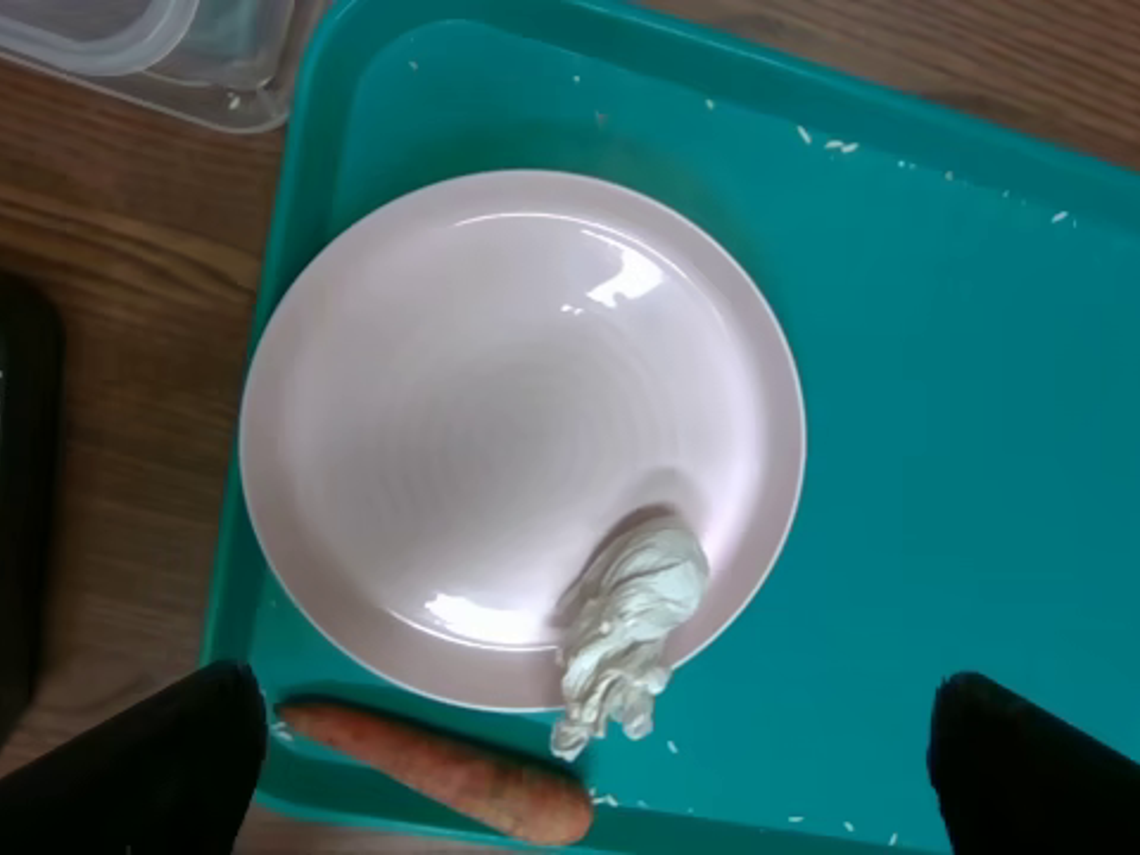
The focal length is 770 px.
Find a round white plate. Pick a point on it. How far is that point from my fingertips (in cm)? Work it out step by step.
Where the fingertips would meet: pixel (592, 703), depth ≈ 9.5 cm
Round white plate: pixel (521, 381), depth ≈ 26.6 cm
Ahead = object depth − fingertip depth = 26.6 − 9.5 = 17.1 cm
Right of the fingertips ≈ -2.6 cm
Down from the fingertips ≈ -5.1 cm
Distance = √(ahead² + right² + down²) = √(17.1² + (-2.6)² + (-5.1)²) = 18.0 cm
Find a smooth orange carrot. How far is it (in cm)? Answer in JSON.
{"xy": [528, 799], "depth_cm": 28.8}
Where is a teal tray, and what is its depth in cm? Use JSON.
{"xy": [1069, 331], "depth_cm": 28.8}
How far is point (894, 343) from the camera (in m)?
0.282
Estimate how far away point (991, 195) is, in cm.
27.3
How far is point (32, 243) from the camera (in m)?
0.245
